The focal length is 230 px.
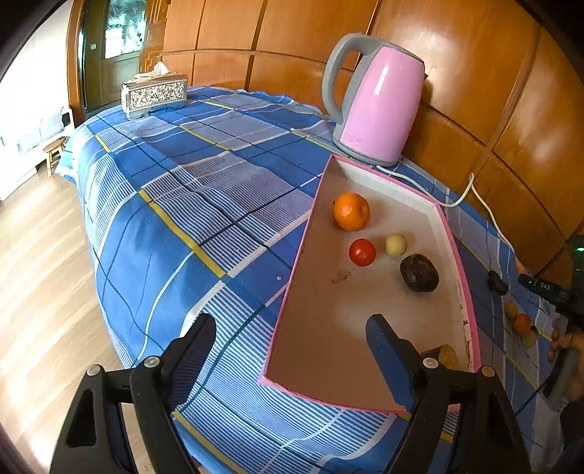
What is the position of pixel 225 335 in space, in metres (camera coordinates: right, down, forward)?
(-0.048, 0.060, 0.153)

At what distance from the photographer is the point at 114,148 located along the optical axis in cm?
26.9

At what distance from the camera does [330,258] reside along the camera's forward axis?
206mm

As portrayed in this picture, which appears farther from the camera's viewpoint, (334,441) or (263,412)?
(263,412)

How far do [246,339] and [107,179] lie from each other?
11.59 inches

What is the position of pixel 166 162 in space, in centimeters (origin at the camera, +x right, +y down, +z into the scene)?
(-17.2, -12.8, 25.9)

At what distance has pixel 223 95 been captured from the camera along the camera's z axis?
1.799 feet

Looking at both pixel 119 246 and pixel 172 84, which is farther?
pixel 172 84

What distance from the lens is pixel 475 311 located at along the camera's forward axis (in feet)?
0.706

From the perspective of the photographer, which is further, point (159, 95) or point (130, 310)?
point (159, 95)

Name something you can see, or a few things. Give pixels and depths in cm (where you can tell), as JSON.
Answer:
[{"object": "red tomato", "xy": [362, 252], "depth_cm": 19.4}, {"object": "orange fruit", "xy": [351, 212], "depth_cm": 21.4}, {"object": "pale small fruit", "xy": [396, 245], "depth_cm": 21.4}, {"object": "pink tray", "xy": [288, 310]}, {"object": "dark brown fruit", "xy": [419, 272], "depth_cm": 19.1}, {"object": "pink kettle", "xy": [380, 102], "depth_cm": 29.4}]

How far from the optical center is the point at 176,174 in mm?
244

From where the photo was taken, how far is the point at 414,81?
0.837 feet

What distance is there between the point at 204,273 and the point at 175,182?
13.6 cm

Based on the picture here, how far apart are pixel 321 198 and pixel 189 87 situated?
79.1 centimetres

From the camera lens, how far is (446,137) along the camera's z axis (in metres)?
0.388

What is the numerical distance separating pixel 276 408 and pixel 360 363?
0.234ft

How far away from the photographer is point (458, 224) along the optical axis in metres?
0.340
